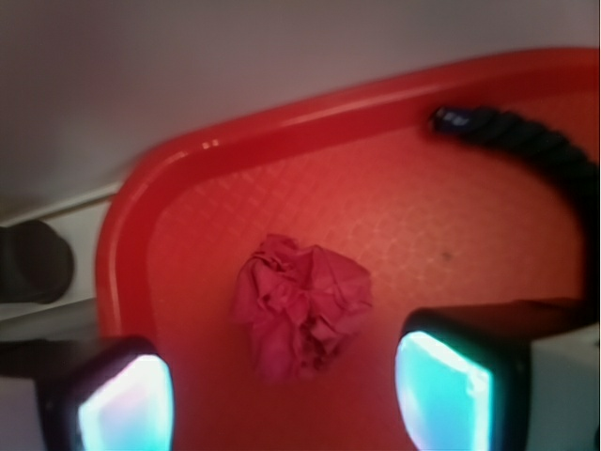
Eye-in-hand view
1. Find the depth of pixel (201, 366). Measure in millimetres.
Estimated at 151 millimetres.
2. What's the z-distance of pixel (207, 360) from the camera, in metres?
It's roughly 0.151 metres from the lens.
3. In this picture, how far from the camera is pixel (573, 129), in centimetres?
14.2 centimetres, roughly.
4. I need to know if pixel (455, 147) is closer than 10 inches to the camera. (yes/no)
Yes.
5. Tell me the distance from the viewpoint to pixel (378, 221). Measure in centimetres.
Pixel (378, 221) sits about 15.3 centimetres away.
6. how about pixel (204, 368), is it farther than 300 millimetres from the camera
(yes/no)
No.
